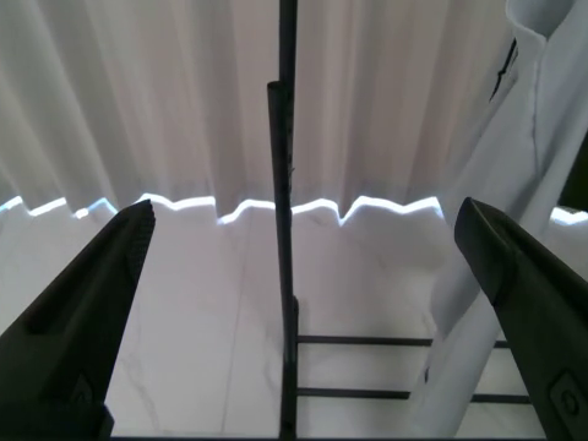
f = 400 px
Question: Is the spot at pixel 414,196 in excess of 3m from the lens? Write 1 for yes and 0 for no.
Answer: 0

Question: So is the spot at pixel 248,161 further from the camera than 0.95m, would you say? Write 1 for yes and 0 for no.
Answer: 1

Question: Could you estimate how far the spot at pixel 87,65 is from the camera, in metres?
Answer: 1.12m.

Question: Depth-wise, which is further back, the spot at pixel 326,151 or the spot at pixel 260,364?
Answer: The spot at pixel 326,151.

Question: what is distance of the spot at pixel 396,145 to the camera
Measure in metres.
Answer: 1.30m.

